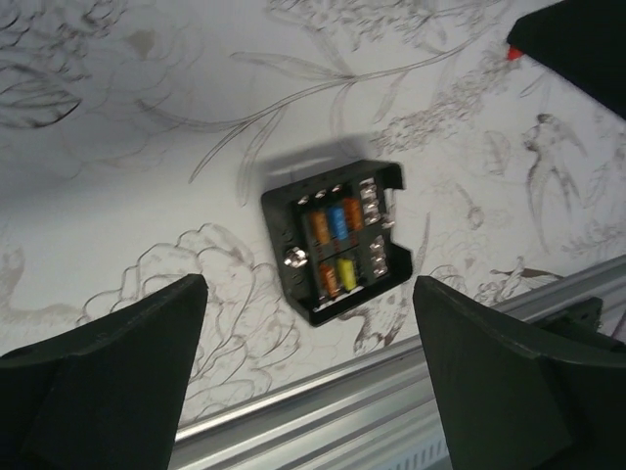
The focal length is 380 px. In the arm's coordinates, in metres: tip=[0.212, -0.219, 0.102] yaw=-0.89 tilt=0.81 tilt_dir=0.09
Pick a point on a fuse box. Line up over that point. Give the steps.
Fuse box: pixel (335, 242)
Going straight down, the gripper lands at: (222, 234)
Error right in the picture ≈ 0.065 m
Error up in the picture ≈ -0.007 m
Picture right, in the arm's axes = (cos(yaw), sin(yaw)) = (cos(-0.89), sin(-0.89)) = (0.629, -0.777)
Picture up, in the arm's axes = (-sin(yaw), cos(yaw)) = (0.777, 0.629)
Move = error right · picture right + error up · picture up = 0.065 · (0.629, -0.777) + (-0.007) · (0.777, 0.629) = (0.035, -0.055) m
Goal = tip + move = (0.212, -0.219) + (0.035, -0.055) = (0.247, -0.274) m
Length of the move = √(0.035² + (-0.055)²) = 0.065 m
Lined up before the move (within 0.02 m)? 0.065 ≥ 0.02, so no
